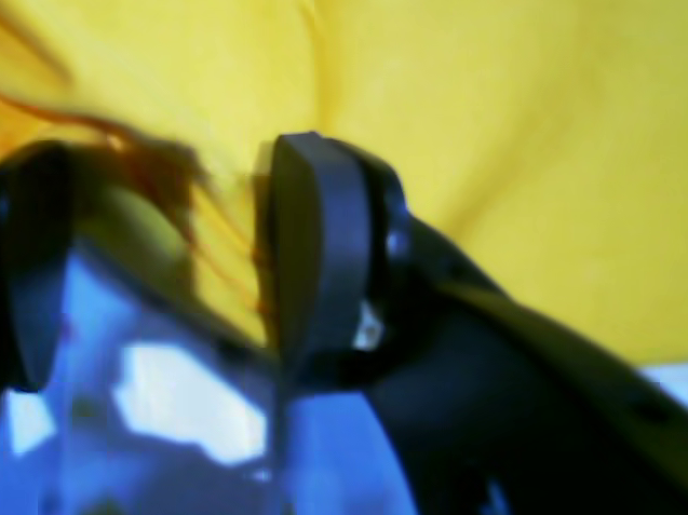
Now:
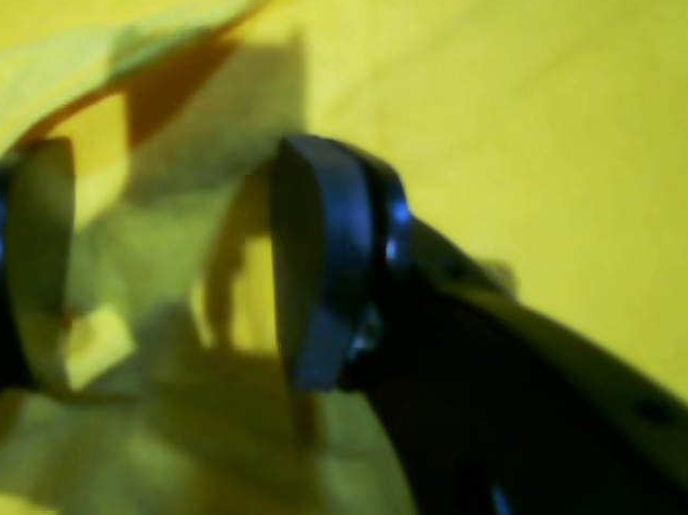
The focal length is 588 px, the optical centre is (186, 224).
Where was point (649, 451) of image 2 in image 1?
on the gripper
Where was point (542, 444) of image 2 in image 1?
on the gripper
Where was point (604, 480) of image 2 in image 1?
on the gripper
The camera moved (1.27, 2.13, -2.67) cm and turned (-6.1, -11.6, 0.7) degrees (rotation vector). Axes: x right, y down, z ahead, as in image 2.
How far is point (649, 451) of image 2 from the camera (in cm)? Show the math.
Same point in image 1: it moves with the camera, so can't triangulate
Estimated depth ≈ 5.0 cm
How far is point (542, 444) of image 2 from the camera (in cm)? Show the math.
Same point in image 1: it moves with the camera, so can't triangulate
Estimated depth ≈ 6.1 cm
